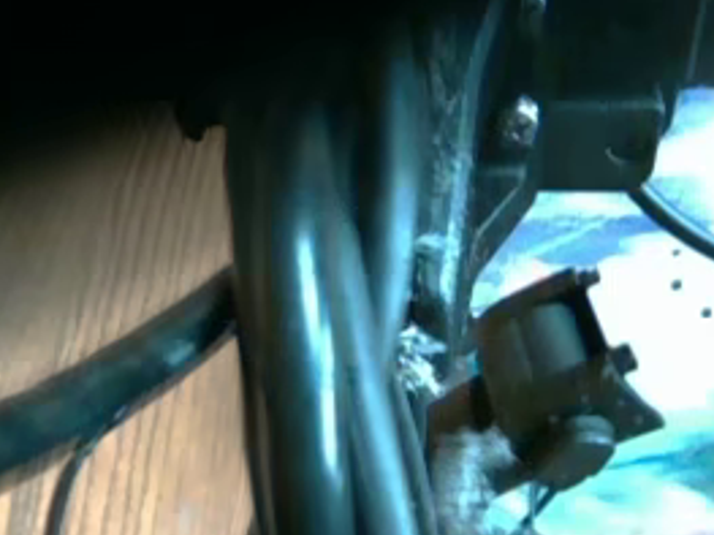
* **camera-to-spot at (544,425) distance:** 45.4 cm.
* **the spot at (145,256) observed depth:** 51.4 cm.
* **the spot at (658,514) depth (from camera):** 153.5 cm.
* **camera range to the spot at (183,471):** 44.7 cm.
